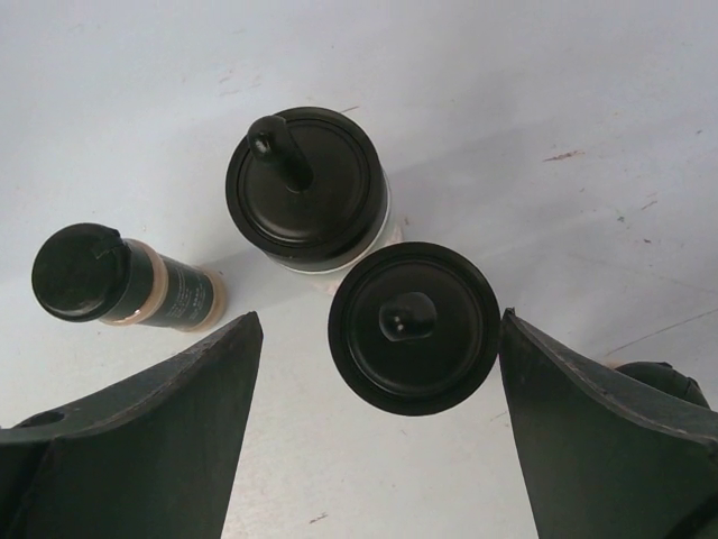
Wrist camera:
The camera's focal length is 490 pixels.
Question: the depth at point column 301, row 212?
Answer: 18.3 centimetres

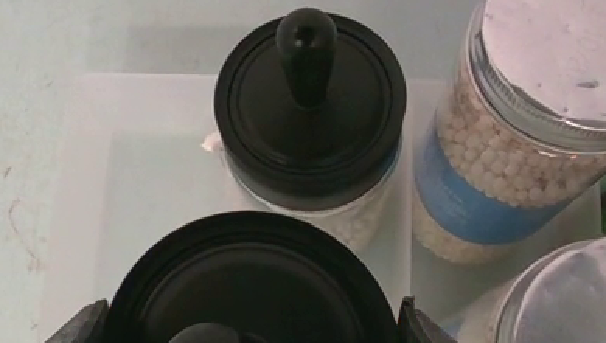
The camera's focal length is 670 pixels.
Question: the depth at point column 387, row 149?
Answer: 21.3 centimetres

